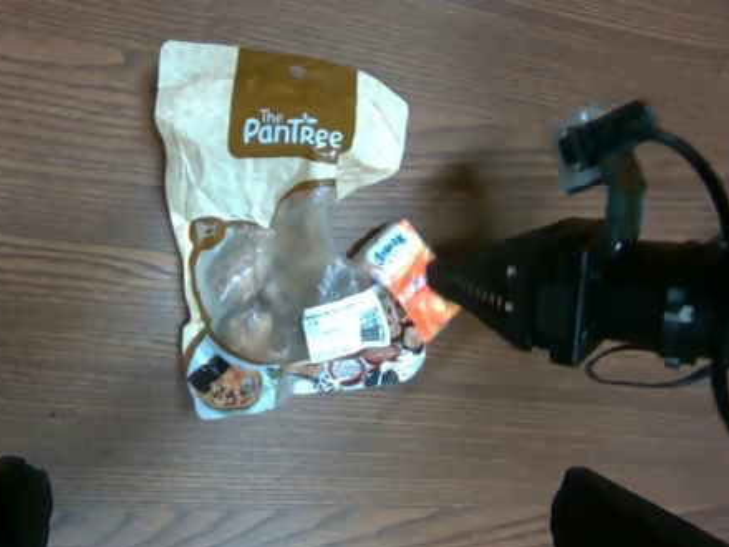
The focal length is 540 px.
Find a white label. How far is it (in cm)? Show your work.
Position in the image: (347, 325)
Edge pixels: (305, 336), (385, 316)
Span in pixels = √((385 − 305)² + (336 − 316)²) = 82 px
Actual span ≈ 4.9 cm
Distance = focal length × actual span / span in pixels = 540 × 4.9 / 82 = 32.3 cm
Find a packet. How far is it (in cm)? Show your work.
Position in the image: (280, 125)
Edge pixels: (274, 53), (313, 392)
Span in pixels = √((313 − 274)² + (392 − 53)²) = 341 px
Actual span ≈ 19.5 cm
Distance = focal length × actual span / span in pixels = 540 × 19.5 / 341 = 30.9 cm
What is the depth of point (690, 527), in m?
0.070
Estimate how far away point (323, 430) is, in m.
0.362
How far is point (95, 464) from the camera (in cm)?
32.6
